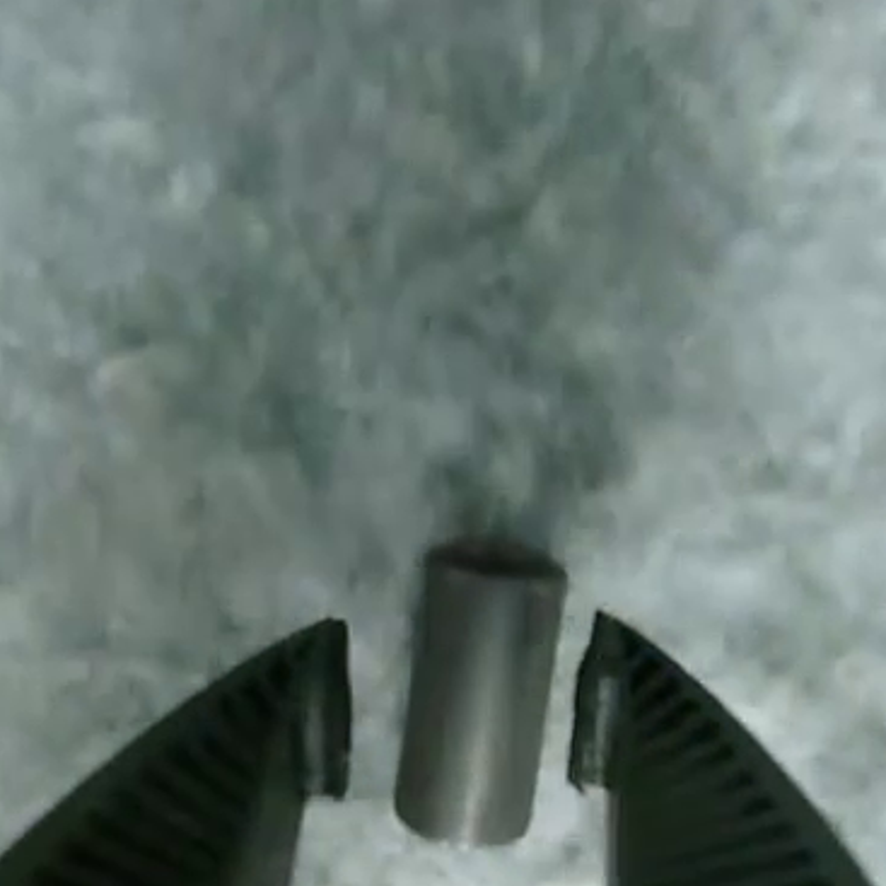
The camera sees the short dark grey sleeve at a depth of 13 cm.
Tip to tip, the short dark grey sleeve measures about 4 cm.
